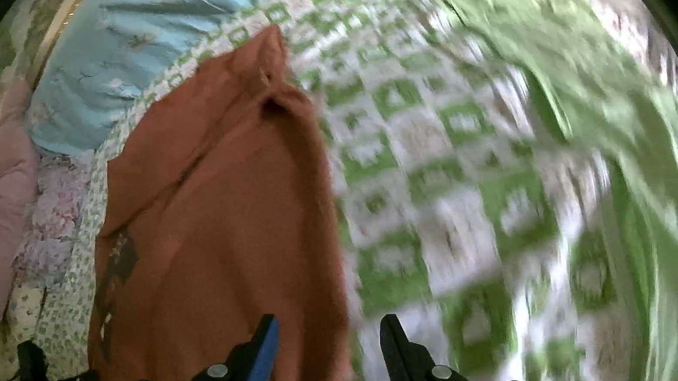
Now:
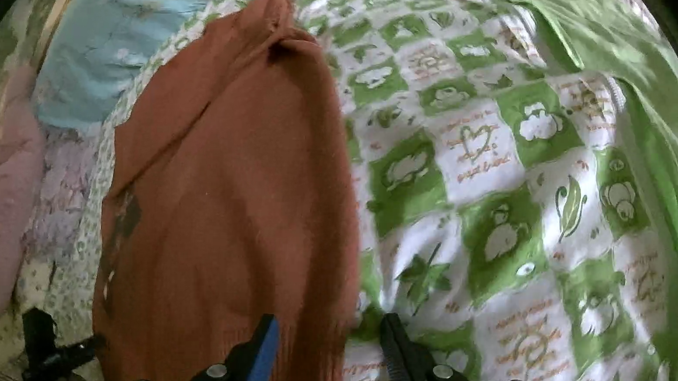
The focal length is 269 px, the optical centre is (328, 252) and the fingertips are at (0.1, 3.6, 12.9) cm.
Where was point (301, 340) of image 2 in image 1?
out of view
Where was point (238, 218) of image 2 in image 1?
[232, 282]
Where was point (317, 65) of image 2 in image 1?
[309, 131]
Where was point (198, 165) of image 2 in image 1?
[193, 219]
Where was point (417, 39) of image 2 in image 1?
[409, 107]
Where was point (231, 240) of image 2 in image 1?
[225, 302]
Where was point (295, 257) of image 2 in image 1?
[289, 330]
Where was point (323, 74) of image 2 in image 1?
[315, 143]
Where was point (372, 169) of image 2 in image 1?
[360, 255]
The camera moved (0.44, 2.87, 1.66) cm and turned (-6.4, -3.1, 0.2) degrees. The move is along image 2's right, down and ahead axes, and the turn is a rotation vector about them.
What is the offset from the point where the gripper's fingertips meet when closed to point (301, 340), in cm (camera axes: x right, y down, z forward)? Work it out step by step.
Match in image 1: out of view, so can't triangulate
Estimated depth ≈ 12.6 cm
Right of the camera ≈ -1.3 cm
Down from the camera ≈ 4.3 cm
From the fingertips = (right, down, depth) - fingertips = (-1.3, 4.3, 12.6) - (0.1, 3.6, 12.9) = (-1.4, 0.7, -0.3) cm
If I closed now, would that point be between the fingertips? yes
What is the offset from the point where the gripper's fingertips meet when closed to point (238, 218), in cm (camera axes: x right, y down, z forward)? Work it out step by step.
Match in image 1: (232, 282)
Lens distortion: too large to triangulate
Estimated depth ≈ 17.0 cm
Right of the camera ≈ -5.9 cm
Down from the camera ≈ -2.2 cm
From the fingertips = (right, down, depth) - fingertips = (-5.9, -2.2, 17.0) - (0.1, 3.6, 12.9) = (-6.0, -5.8, 4.1) cm
If I closed now, would that point be between the fingertips? no
